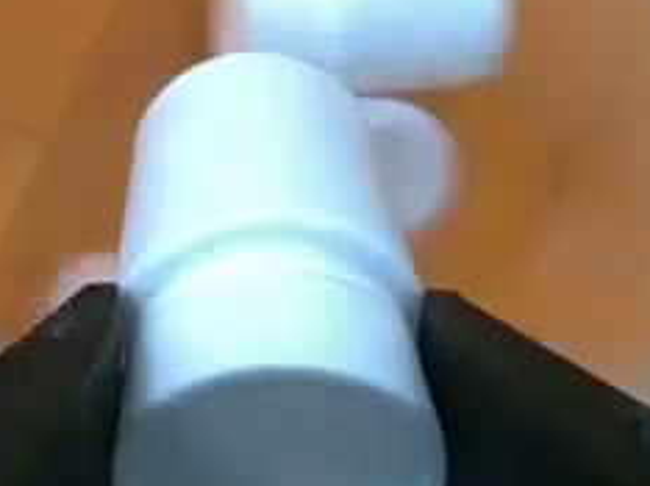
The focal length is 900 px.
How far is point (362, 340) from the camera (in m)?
0.10
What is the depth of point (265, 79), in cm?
13.6
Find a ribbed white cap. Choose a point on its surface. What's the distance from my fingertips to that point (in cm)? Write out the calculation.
Where the fingertips would meet: pixel (281, 339), depth ≈ 11.0 cm
Ribbed white cap: pixel (281, 442), depth ≈ 9.5 cm
Ahead = object depth - fingertip depth = 9.5 - 11.0 = -1.5 cm
Right of the fingertips ≈ -0.1 cm
Down from the fingertips ≈ 0.8 cm
Total distance = √(ahead² + right² + down²) = √((-1.5)² + (-0.1)² + 0.8²) = 1.7 cm
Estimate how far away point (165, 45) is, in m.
0.27
